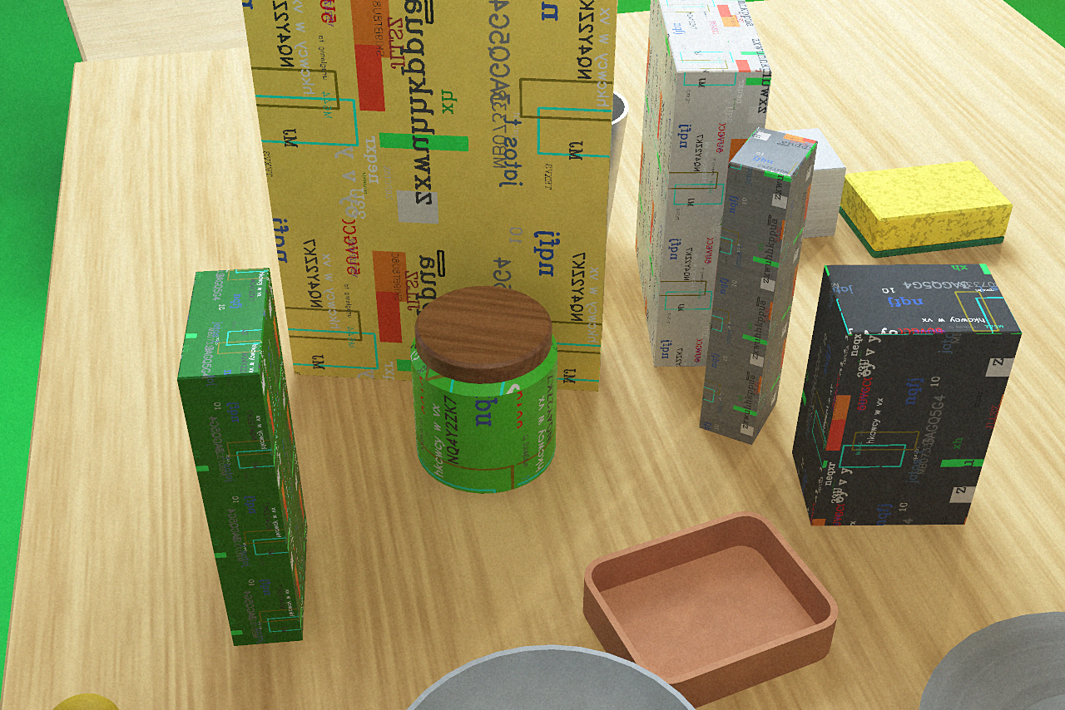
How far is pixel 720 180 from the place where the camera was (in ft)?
2.679

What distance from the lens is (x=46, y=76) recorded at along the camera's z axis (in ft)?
10.158

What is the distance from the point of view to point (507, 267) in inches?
32.66

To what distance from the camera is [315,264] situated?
2.758 feet

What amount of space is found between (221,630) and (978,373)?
0.445 meters

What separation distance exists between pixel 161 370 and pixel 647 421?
34.1 centimetres

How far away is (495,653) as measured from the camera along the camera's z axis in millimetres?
657

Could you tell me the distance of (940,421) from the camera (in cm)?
73.6

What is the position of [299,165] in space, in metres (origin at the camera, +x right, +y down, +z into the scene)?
(-0.144, -0.117, 0.796)

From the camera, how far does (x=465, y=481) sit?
2.611ft

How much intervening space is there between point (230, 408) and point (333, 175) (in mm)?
234

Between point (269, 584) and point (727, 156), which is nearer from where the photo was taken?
point (269, 584)

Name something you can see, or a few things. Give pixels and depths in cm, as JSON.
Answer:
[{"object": "tray", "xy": [711, 607], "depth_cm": 73.2}]

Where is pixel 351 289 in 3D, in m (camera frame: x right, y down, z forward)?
(-0.119, -0.043, 0.851)

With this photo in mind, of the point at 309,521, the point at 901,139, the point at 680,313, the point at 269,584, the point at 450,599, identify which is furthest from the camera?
the point at 901,139

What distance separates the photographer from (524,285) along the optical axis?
83.7 cm

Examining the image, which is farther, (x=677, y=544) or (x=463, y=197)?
(x=463, y=197)

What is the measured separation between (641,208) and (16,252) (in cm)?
186.6
